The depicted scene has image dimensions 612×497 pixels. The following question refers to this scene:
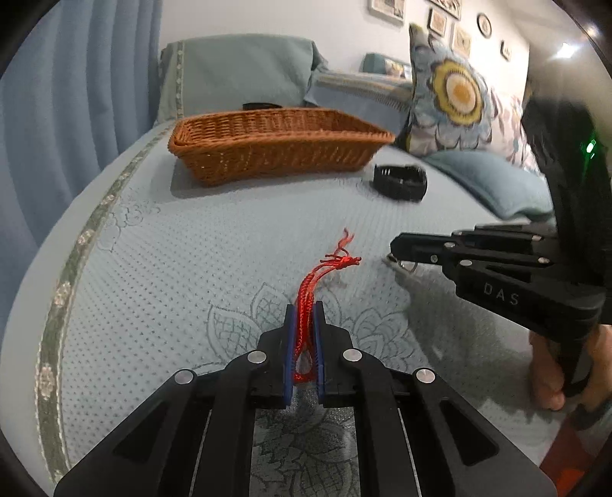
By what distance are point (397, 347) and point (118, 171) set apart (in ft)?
1.62

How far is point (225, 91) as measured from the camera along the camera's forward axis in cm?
88.0

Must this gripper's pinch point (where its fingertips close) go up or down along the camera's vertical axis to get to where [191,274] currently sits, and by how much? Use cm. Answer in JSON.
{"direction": "up", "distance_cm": 2.0}

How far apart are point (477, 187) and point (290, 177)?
0.39m

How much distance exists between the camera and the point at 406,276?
0.17 m

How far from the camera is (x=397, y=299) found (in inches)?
6.08

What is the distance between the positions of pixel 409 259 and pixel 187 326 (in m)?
0.15

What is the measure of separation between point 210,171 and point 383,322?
22.3 centimetres

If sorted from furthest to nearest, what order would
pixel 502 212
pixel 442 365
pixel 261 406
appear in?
pixel 502 212
pixel 442 365
pixel 261 406

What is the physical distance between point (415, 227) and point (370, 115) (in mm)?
584

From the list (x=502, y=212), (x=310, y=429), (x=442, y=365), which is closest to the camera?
(x=310, y=429)

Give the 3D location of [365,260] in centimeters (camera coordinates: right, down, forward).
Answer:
(4.6, 0.6, 18.0)

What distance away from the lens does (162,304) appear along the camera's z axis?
0.13 m

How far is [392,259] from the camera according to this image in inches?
7.17

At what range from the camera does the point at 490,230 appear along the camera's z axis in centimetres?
13.7

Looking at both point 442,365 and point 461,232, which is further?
point 461,232

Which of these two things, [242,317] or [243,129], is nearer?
[242,317]

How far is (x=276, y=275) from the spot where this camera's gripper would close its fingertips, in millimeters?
42

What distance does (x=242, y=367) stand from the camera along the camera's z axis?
71 mm

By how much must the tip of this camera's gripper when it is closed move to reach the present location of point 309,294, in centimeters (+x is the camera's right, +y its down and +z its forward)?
(0.2, -1.0, 0.8)

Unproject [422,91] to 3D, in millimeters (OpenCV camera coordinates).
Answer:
(279, -389, 417)

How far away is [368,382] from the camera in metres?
0.06

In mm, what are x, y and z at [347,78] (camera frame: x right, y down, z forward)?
(166, -706, 746)

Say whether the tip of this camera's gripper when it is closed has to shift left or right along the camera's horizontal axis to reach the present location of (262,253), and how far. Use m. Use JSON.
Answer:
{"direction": "left", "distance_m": 0.033}

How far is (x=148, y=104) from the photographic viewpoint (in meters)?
0.78

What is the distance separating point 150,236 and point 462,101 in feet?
2.20

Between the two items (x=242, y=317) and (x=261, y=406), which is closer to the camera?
(x=261, y=406)
